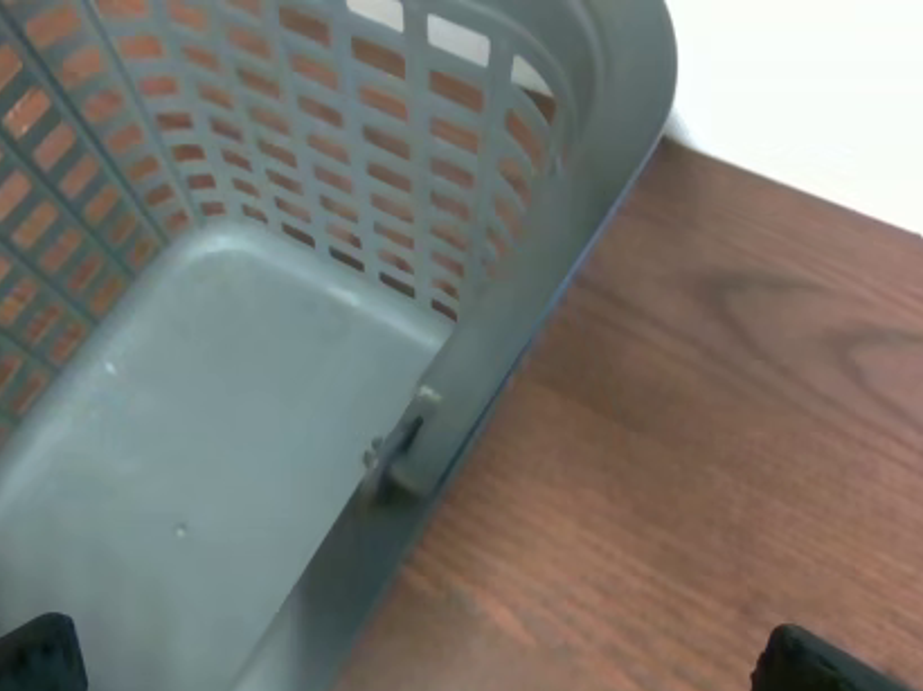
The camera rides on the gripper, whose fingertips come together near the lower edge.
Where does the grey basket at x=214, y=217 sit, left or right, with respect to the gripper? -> Left
